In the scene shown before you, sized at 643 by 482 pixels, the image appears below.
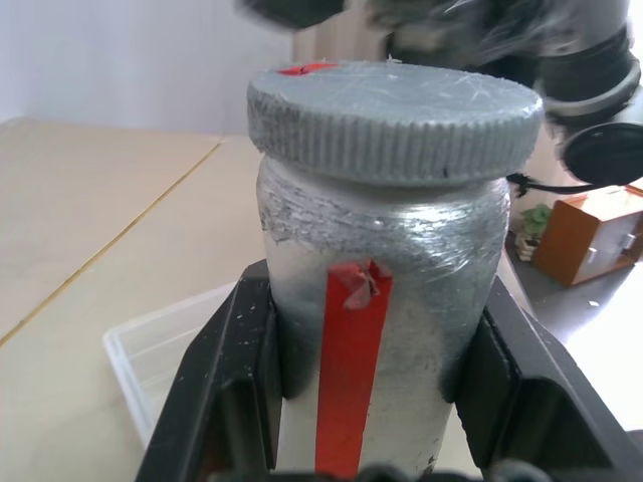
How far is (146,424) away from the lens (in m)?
0.197

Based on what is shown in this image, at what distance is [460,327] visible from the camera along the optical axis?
0.066 m

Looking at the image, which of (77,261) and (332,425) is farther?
(77,261)

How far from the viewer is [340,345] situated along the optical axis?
2.47 inches

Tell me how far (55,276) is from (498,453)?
1.195ft

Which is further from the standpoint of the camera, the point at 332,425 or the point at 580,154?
the point at 580,154

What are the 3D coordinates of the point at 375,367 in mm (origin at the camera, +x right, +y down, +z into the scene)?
(9, 21, 65)

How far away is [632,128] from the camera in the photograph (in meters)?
0.266

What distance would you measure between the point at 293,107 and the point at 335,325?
3.3cm

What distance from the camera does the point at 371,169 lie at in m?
0.052

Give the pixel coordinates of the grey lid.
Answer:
(392, 105)

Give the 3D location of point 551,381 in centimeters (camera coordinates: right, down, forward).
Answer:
(3.5, 2.1, 5.9)

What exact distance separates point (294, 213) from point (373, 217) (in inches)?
0.47

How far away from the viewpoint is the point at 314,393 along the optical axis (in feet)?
0.243

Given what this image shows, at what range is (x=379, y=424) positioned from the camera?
74 millimetres

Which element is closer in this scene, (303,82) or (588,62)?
(303,82)

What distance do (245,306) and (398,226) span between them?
0.032 meters

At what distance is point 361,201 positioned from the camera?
0.056 metres

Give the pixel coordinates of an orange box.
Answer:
(588, 233)
